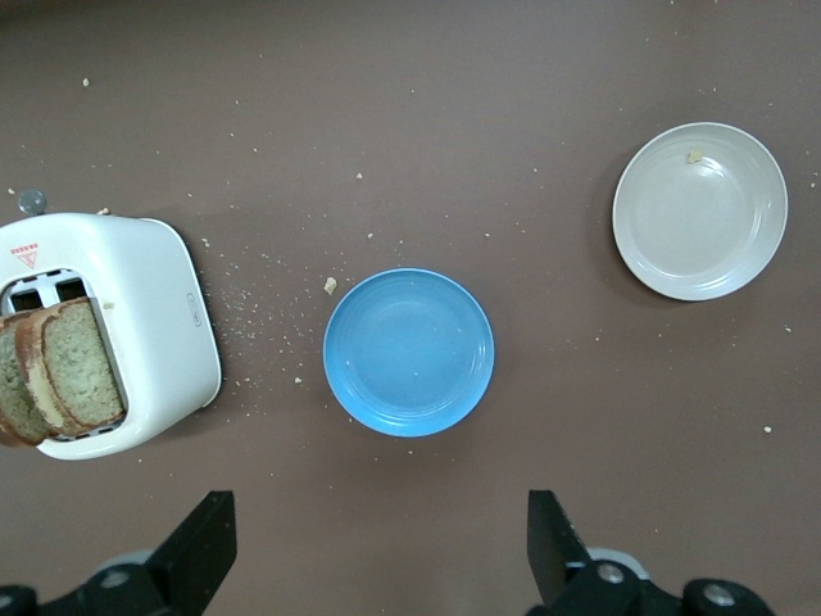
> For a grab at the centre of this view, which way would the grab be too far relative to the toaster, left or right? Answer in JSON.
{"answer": "right"}
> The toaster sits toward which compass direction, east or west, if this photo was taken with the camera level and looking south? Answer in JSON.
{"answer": "east"}
